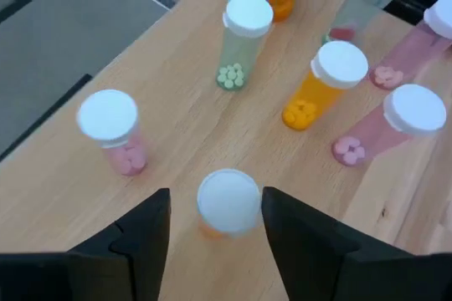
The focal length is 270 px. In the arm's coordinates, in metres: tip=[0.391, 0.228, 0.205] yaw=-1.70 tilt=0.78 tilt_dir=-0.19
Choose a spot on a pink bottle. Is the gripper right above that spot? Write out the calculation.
Pink bottle: at (410, 115)
Spot straight below the gripper: (216, 200)
Offset right in the picture ≈ 0.095 m
Offset up in the picture ≈ 0.042 m
Picture right, in the arm's axes = (cos(yaw), sin(yaw)) = (cos(-1.70), sin(-1.70)) = (-0.129, -0.992)
Picture up, in the arm's axes = (-sin(yaw), cos(yaw)) = (0.992, -0.129)
Move = offset right × picture right + offset up × picture up = 0.095 × (-0.129, -0.992) + 0.042 × (0.992, -0.129) = (0.029, -0.100) m
Target = tip + move = (0.391, 0.228) + (0.029, -0.100) = (0.420, 0.128) m
Distance to move = √(0.029² + (-0.100)²) = 0.104 m
Lined up (within 0.02 m)? 0.104 ≥ 0.02, so no
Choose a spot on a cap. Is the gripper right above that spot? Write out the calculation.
Cap: at (107, 115)
Spot straight below the gripper: (216, 200)
Offset right in the picture ≈ -0.047 m
Offset up in the picture ≈ 0.037 m
Picture right, in the arm's axes = (cos(yaw), sin(yaw)) = (cos(-1.70), sin(-1.70)) = (-0.129, -0.992)
Picture up, in the arm's axes = (-sin(yaw), cos(yaw)) = (0.992, -0.129)
Move = offset right × picture right + offset up × picture up = -0.047 × (-0.129, -0.992) + 0.037 × (0.992, -0.129) = (0.043, 0.042) m
Target = tip + move = (0.391, 0.228) + (0.043, 0.042) = (0.434, 0.270) m
Distance to move = √(0.043² + 0.042²) = 0.060 m
Lined up (within 0.02 m)? 0.060 ≥ 0.02, so no
